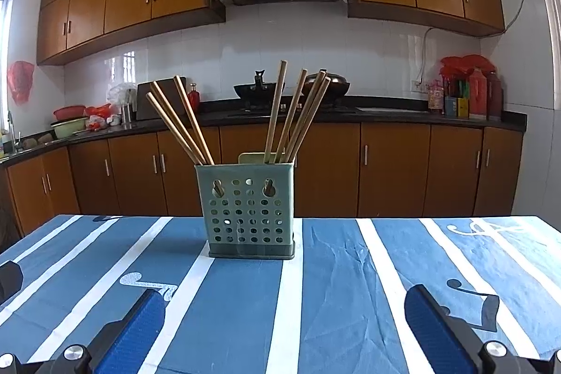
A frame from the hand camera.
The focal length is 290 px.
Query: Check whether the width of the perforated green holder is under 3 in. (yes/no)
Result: No
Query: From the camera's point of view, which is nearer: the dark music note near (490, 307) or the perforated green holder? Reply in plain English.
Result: Measured from the camera, the closer of the dark music note near (490, 307) and the perforated green holder is the dark music note.
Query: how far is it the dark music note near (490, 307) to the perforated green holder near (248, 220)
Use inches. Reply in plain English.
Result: The dark music note near (490, 307) and the perforated green holder near (248, 220) sit about 13.8 in from each other.
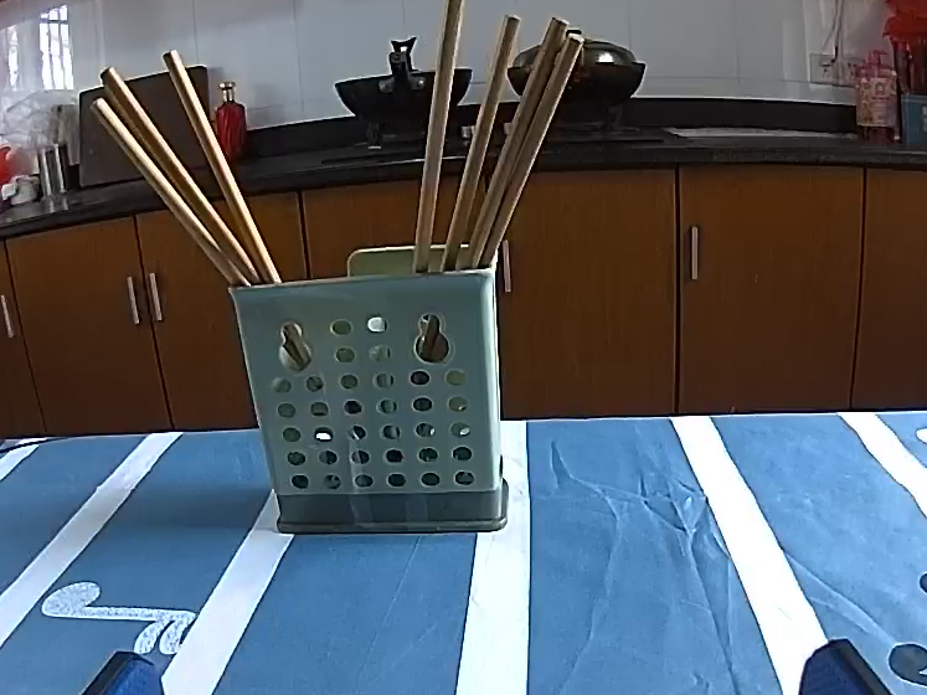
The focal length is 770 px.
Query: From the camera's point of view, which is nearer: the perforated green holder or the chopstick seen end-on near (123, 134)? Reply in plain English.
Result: Measured from the camera, the closer of the perforated green holder and the chopstick seen end-on near (123, 134) is the chopstick seen end-on.
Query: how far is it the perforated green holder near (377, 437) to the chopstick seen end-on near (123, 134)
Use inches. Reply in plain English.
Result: The perforated green holder near (377, 437) and the chopstick seen end-on near (123, 134) sit about 7.9 in from each other.
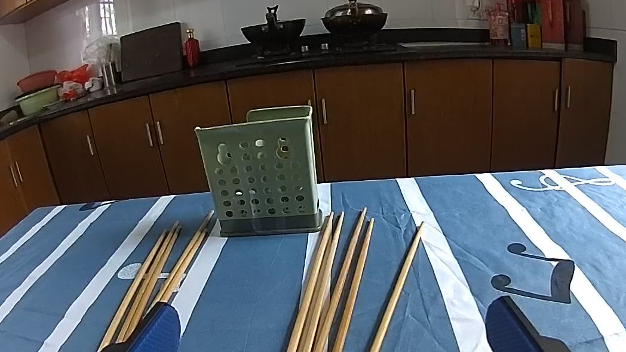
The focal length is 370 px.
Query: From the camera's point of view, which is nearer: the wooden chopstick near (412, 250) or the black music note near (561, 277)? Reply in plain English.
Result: Measured from the camera, the closer of the wooden chopstick near (412, 250) and the black music note near (561, 277) is the black music note.
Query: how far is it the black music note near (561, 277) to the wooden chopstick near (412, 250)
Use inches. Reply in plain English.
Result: The black music note near (561, 277) and the wooden chopstick near (412, 250) sit about 6.6 in from each other.
